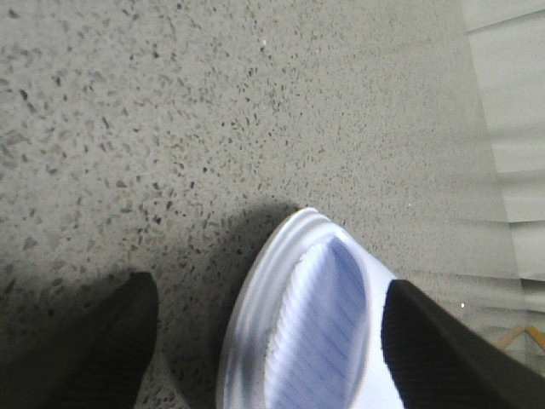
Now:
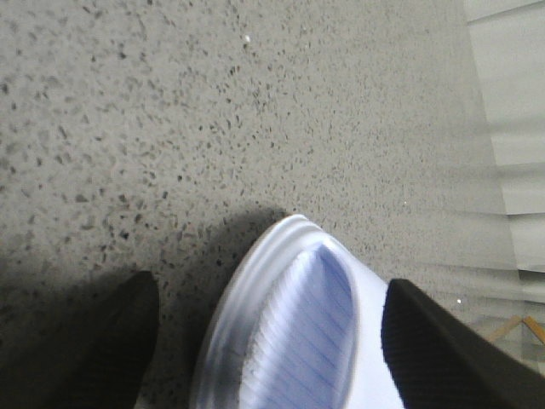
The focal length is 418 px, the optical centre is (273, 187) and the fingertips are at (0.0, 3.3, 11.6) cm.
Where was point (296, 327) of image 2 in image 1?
[310, 316]
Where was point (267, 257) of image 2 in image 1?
[284, 247]
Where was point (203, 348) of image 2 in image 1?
[229, 330]
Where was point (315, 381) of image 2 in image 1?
[328, 370]
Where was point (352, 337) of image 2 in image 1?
[363, 330]
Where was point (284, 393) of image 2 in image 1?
[300, 378]
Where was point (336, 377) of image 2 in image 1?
[348, 368]
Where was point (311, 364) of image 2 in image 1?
[324, 353]
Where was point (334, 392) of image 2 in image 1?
[345, 382]
